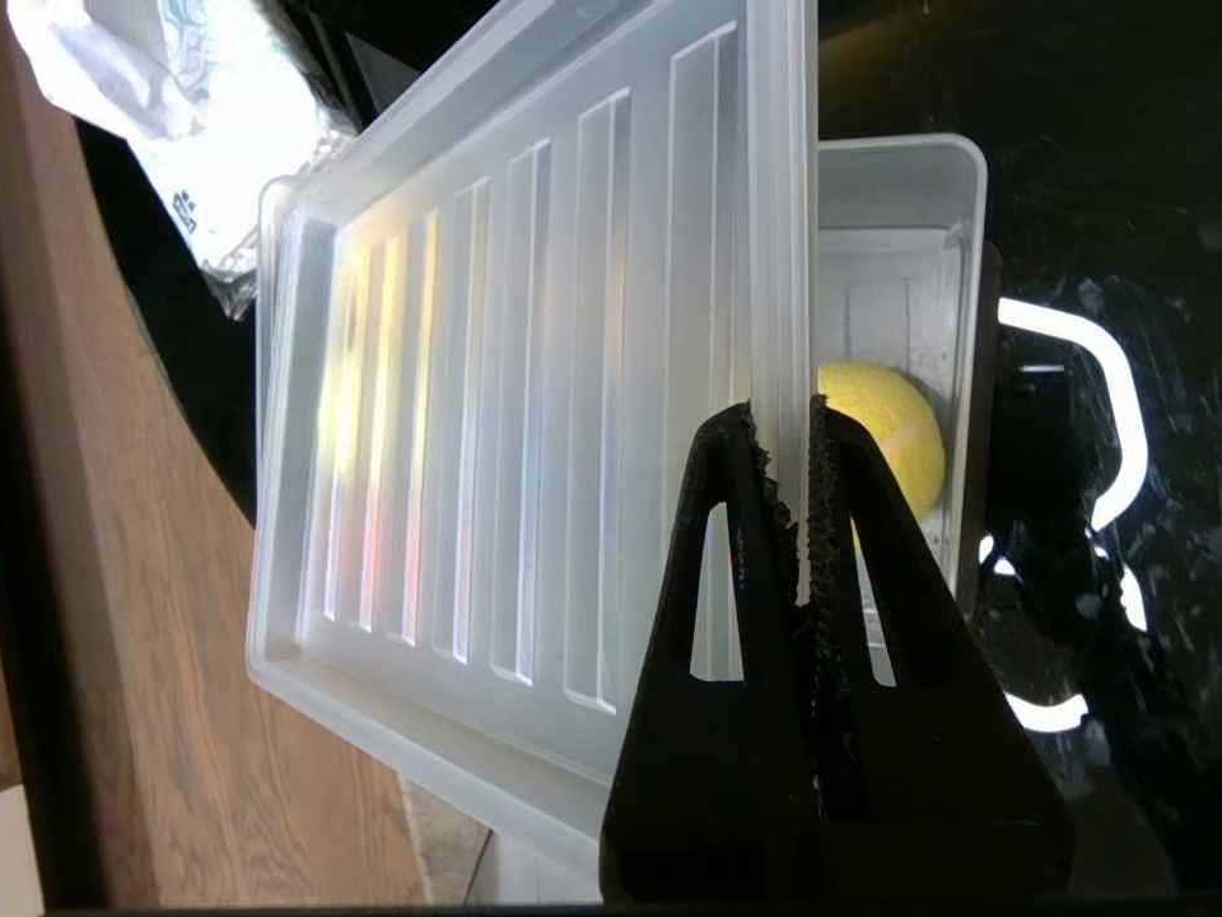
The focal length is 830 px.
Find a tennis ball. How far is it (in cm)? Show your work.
Location: (870, 392)
Endpoints: (845, 362), (941, 486)
Size in pixels = √((941 − 845)² + (486 − 362)²) = 157 px
Physical size ≈ 4.9 cm
Distance = focal length × physical size ÷ size in pixels = 830 × 4.9 ÷ 157 = 25.9 cm
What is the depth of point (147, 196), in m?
0.42
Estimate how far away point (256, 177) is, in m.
0.36
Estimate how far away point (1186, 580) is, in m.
0.27
